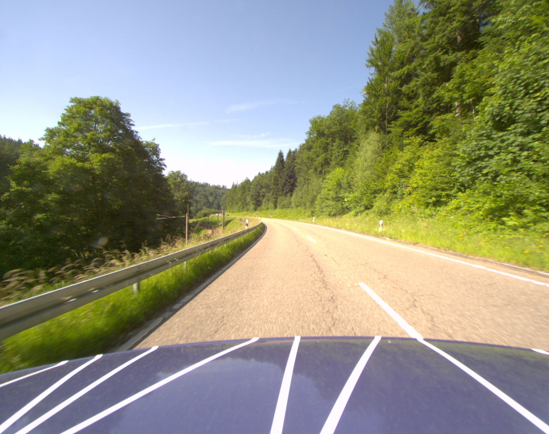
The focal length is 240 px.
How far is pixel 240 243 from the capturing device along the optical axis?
1214 centimetres

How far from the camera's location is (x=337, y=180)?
34.9 m

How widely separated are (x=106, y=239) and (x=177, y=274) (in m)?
35.5

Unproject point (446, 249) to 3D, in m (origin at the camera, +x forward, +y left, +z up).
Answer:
(7.80, -6.12, -1.16)

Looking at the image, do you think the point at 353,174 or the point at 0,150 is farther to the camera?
the point at 0,150

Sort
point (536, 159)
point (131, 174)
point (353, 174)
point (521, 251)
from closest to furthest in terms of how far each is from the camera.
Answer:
point (521, 251)
point (536, 159)
point (353, 174)
point (131, 174)

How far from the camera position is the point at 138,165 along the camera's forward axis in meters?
44.6

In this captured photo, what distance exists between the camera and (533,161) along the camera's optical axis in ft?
25.1

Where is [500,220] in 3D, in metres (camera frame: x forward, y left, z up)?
(8.32, -8.79, -0.14)

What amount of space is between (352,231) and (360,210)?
306 inches

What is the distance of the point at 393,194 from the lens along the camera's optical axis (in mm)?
21030

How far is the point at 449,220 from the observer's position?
36.8 ft

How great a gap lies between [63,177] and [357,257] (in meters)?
34.2

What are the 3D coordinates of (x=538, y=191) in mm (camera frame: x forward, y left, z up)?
(7060, -8849, 860)

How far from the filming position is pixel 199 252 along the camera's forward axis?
7130 mm

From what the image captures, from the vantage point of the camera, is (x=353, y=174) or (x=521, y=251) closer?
(x=521, y=251)

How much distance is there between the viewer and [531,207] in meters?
7.17

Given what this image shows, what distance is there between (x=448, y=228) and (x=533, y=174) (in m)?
3.79

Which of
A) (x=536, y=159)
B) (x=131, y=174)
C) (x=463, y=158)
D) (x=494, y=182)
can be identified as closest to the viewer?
(x=536, y=159)

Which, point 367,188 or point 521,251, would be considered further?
point 367,188

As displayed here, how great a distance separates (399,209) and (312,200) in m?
36.7

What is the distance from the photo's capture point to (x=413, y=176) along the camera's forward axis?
17661mm

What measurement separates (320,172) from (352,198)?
4281cm
